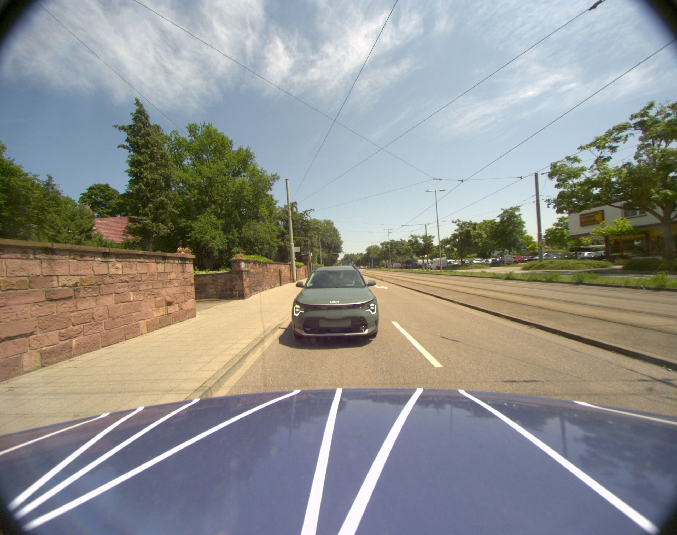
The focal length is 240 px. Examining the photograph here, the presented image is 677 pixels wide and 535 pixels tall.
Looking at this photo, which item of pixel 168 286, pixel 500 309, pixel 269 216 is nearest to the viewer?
pixel 168 286

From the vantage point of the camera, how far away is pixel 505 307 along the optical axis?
8016 millimetres

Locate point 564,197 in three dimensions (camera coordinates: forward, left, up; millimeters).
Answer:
(18039, -17066, 5475)

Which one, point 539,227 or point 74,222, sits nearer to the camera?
point 74,222

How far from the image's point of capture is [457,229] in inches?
1787

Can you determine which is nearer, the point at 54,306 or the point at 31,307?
the point at 31,307

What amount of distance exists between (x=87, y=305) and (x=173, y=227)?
33557 mm

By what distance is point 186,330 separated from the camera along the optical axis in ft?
21.2

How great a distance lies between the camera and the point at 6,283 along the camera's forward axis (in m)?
3.33

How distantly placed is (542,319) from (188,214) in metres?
29.0

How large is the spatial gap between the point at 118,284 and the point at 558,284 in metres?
17.4

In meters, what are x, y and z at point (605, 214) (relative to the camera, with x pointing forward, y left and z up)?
(25.43, -28.36, 5.99)

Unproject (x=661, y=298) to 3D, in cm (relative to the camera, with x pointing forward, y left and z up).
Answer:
(783, -1058, -94)

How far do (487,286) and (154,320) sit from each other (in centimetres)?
1547

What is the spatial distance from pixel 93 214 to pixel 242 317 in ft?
73.0

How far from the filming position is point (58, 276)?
13.0 feet

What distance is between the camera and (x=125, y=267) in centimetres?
522

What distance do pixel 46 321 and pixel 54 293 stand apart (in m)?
0.45

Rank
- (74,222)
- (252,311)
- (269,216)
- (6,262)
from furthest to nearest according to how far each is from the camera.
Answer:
(269,216)
(74,222)
(252,311)
(6,262)

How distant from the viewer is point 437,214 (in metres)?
28.7

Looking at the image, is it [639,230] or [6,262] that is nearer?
[6,262]

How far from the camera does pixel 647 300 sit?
7747mm

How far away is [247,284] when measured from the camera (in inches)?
492
